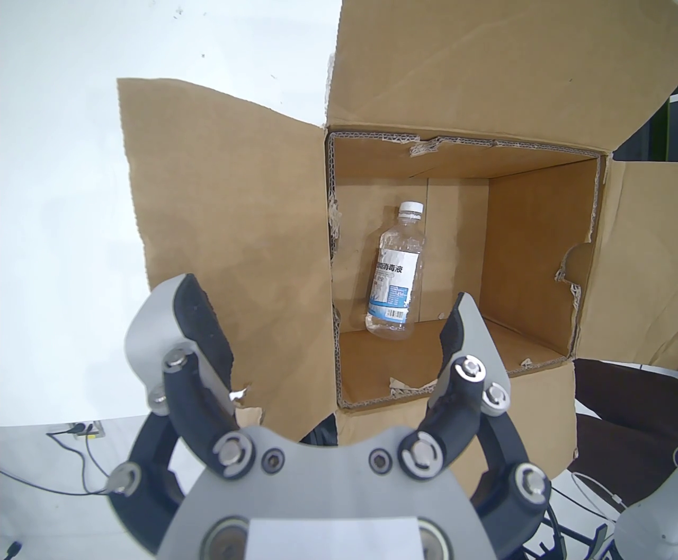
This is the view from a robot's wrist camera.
Along whichever side is longest, how long is the bottle near (389, 317)?
Answer: 7 inches.
Can I get the width of the bottle near (389, 317)?
Answer: 2 inches.
When you look at this picture and think about how far things are from the camera, which would you say is nearer, the box near (511, 104) or the bottle near (389, 317)?
Answer: The box.
